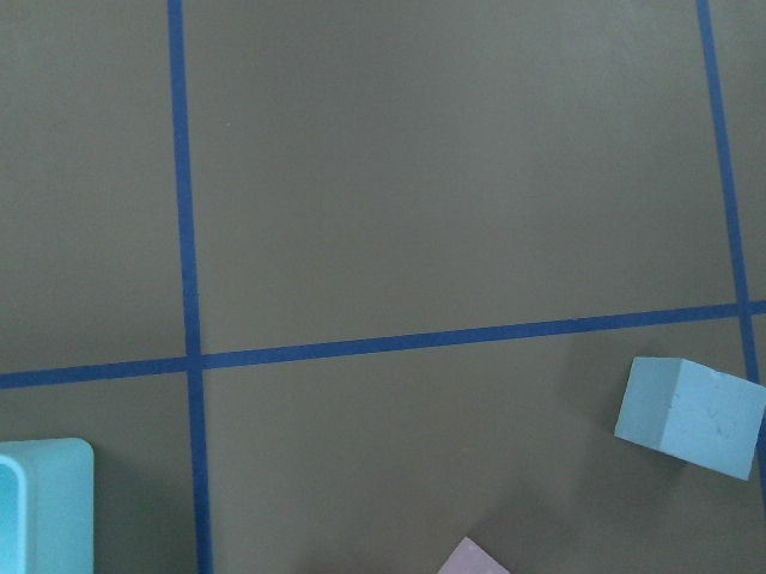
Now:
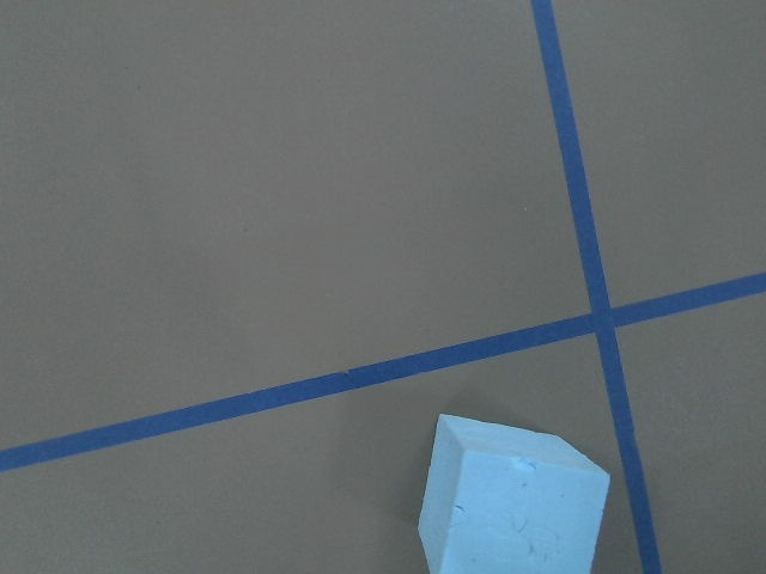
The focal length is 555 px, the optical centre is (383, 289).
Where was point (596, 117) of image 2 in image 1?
[746, 177]
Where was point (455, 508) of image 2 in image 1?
[674, 396]
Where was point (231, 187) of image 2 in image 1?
[516, 189]
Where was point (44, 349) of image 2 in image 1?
[386, 277]
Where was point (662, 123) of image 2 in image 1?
out of view
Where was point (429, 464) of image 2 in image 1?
[623, 391]
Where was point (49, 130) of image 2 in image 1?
[409, 138]
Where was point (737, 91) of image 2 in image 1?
out of view
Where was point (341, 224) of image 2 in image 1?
[582, 222]
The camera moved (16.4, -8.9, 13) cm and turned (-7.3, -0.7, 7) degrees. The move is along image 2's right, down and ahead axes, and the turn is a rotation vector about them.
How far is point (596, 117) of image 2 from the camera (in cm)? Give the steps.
Match in image 1: (746, 177)
Lens distortion: small
Without the rotation = (746, 177) rotated by (7.3, 0.7, -7) degrees = (749, 53)
Parallax in x = 749 - 596 = 153 px
Pixels from centre = 749 - 383 = 366 px
Depth = (focal length * move right - pixels from centre * move ahead) / parallax = (555 * 16.4 - 366 * 13) / 153 = (9102 - 4758) / 153 = 4344 / 153 = 28.4 cm
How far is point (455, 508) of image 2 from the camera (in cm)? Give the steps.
Match in image 1: (674, 396)
Lens distortion: small
Without the rotation = (674, 396) rotated by (7.3, 0.7, -7) degrees = (686, 288)
Parallax in x = 686 - 455 = 231 px
Pixels from centre = 686 - 383 = 303 px
Depth = (focal length * move right - pixels from centre * move ahead) / parallax = (555 * 16.4 - 303 * 13) / 231 = (9102 - 3939) / 231 = 5163 / 231 = 22.4 cm
